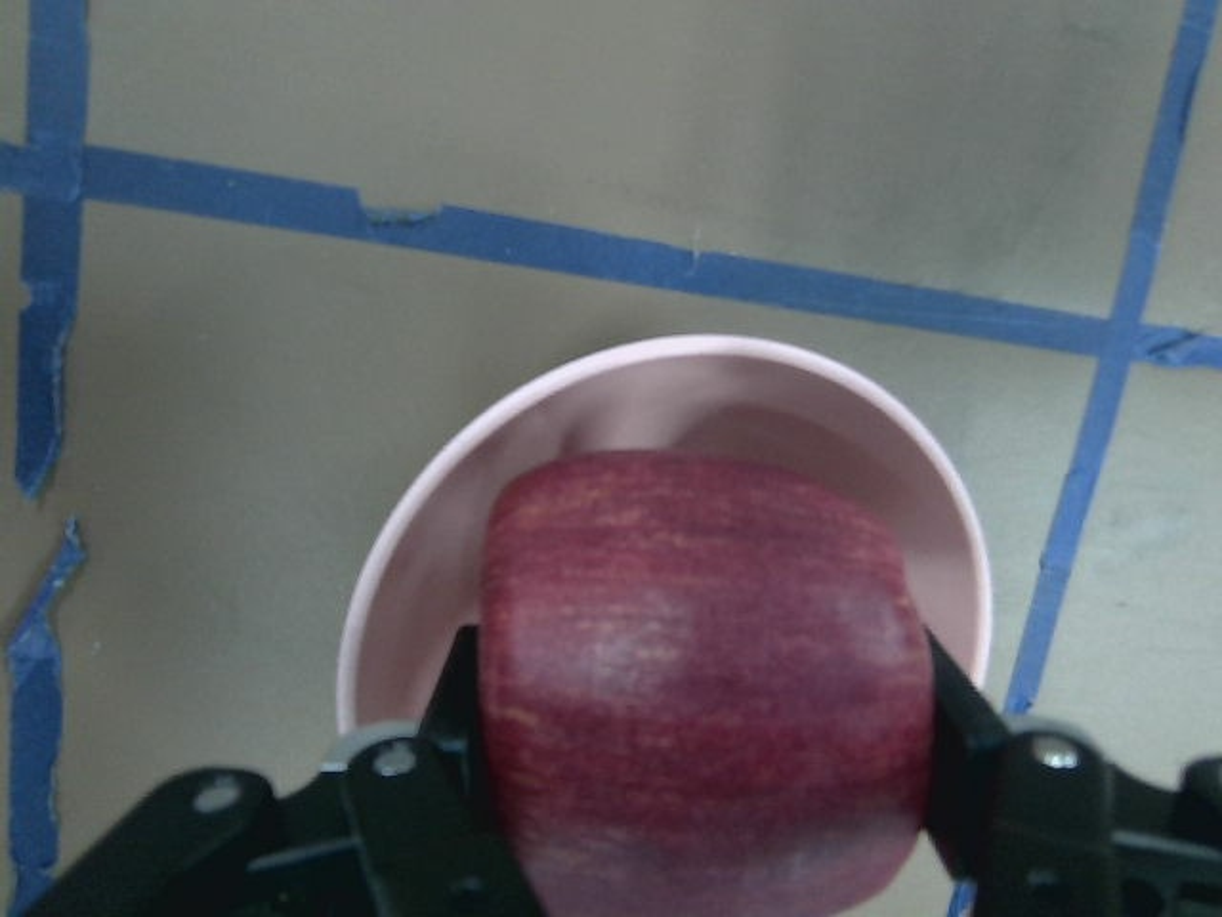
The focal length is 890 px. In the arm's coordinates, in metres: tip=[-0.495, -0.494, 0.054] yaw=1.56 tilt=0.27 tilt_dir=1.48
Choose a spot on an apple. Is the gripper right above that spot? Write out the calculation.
Apple: pixel (707, 673)
Spot straight below the gripper: (690, 671)
Offset right in the picture ~ -0.008 m
Offset up in the picture ~ 0.017 m
Picture right, in the arm's axes = (cos(yaw), sin(yaw)) = (cos(1.56), sin(1.56)) = (0.011, 1.000)
Picture up, in the arm's axes = (-sin(yaw), cos(yaw)) = (-1.000, 0.011)
Move = offset right * picture right + offset up * picture up = -0.008 * (0.011, 1.000) + 0.017 * (-1.000, 0.011) = (-0.017, -0.008) m
Goal = tip + move = (-0.495, -0.494) + (-0.017, -0.008) = (-0.512, -0.502) m
Distance to move = sqrt((-0.017)**2 + (-0.008)**2) = 0.019 m
Lined up (within 0.02 m)? 0.019 < 0.02, so yes
